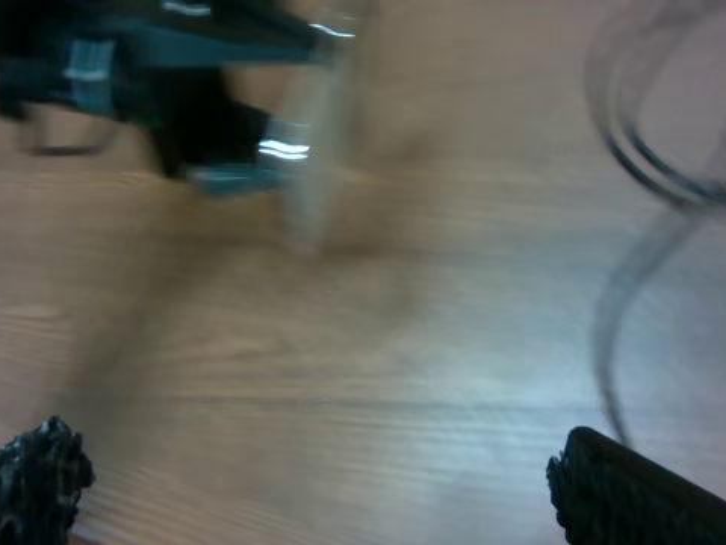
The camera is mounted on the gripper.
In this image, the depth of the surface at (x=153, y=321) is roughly 0.440 m.
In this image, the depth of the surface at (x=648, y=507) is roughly 0.074 m.
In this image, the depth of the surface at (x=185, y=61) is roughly 0.213 m.
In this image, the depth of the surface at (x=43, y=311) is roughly 0.488 m.
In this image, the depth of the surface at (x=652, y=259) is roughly 0.335 m.
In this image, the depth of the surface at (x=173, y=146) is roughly 0.261 m.
